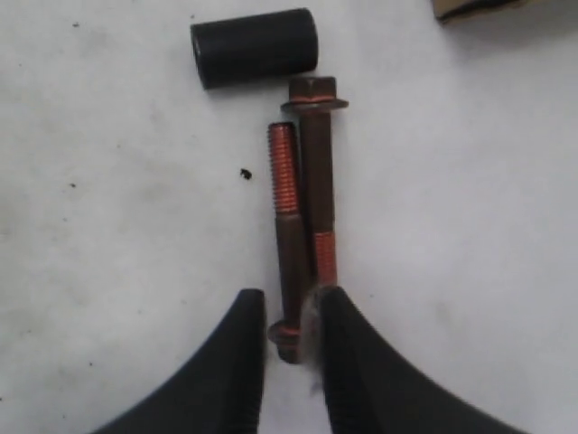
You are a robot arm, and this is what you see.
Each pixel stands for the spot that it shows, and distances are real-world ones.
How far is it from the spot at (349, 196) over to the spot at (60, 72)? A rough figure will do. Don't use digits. four inches
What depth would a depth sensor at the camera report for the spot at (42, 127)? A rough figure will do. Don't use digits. five inches
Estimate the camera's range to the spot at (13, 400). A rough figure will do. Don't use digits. five inches
